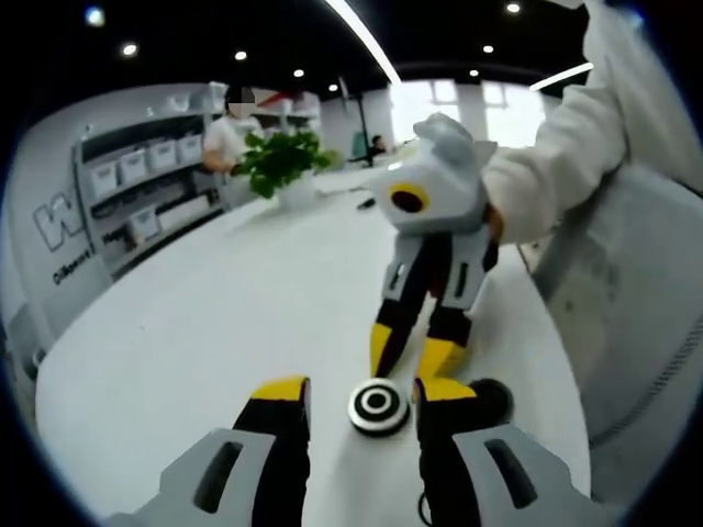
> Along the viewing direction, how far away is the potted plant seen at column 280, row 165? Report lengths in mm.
668 mm
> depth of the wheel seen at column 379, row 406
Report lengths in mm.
134 mm
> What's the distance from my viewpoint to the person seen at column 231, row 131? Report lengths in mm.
1173 mm
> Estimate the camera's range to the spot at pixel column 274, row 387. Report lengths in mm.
92 mm
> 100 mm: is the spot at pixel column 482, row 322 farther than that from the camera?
yes
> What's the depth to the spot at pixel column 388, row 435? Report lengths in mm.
130 mm
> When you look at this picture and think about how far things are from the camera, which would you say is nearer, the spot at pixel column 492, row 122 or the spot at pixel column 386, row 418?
the spot at pixel column 386, row 418
